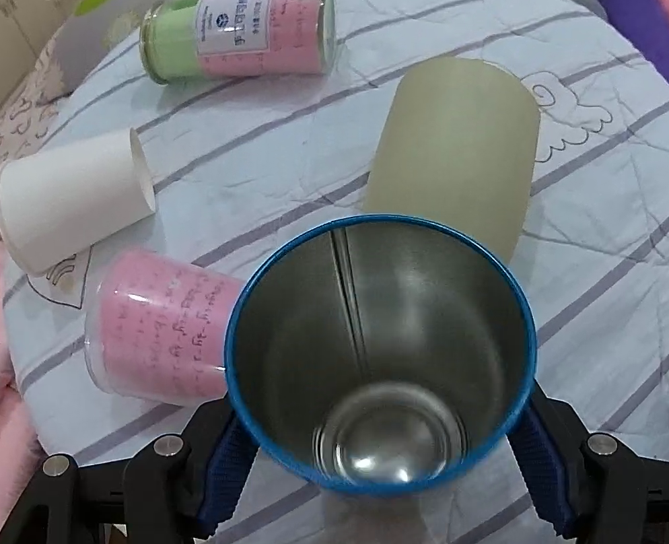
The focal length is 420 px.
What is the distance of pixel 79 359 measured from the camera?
202mm

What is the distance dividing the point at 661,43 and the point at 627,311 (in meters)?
0.658

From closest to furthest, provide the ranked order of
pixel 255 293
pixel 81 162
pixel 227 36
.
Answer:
pixel 255 293 < pixel 81 162 < pixel 227 36

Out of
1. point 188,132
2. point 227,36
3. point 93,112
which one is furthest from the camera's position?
point 93,112

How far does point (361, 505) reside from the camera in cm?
16.4

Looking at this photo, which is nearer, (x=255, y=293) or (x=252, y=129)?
(x=255, y=293)

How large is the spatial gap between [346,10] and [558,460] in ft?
1.154

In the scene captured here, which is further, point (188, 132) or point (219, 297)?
point (188, 132)

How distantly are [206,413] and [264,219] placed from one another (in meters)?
0.151

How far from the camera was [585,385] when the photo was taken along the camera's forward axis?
169 millimetres

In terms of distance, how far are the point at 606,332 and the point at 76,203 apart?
284 millimetres

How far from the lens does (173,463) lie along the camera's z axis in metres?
0.071

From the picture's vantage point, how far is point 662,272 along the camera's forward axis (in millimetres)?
185

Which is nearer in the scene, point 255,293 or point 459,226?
point 255,293

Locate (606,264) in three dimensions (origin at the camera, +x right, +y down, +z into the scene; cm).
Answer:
(14.8, -0.3, 19.2)

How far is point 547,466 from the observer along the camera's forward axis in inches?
2.81

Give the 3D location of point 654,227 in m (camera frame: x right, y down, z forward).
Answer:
(0.193, -0.026, 0.197)

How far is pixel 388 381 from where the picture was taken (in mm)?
135

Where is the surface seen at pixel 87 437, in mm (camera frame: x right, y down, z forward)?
(-136, 90, 185)

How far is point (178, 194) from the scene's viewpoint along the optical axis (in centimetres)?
23.9

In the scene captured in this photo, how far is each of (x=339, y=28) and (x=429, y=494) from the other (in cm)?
32.3

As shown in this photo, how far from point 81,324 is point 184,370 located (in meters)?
0.111

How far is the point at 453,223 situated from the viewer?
15.0 centimetres
